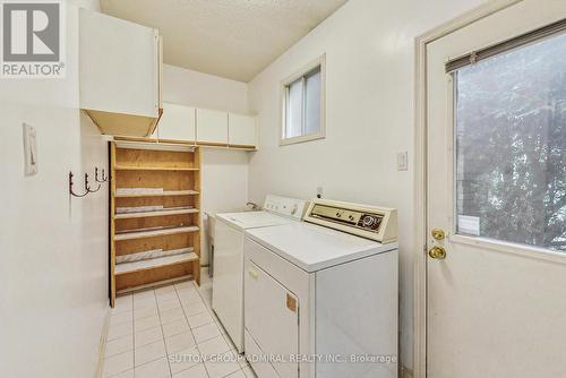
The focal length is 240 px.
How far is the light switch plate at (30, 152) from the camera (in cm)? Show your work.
Edge pixels: (28, 123), (30, 176)
True size ≈ 13.8 cm
Apparent size = √((30 - 28)² + (176 - 123)²) = 53 px
Depth = focal length × true size / apparent size = 240 × 13.8 / 53 = 62.5 cm
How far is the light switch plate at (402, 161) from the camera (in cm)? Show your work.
Edge pixels: (402, 151), (402, 171)
True size ≈ 12.4 cm
Apparent size = 171 - 151 = 20 px
Depth = focal length × true size / apparent size = 240 × 12.4 / 20 = 148.8 cm
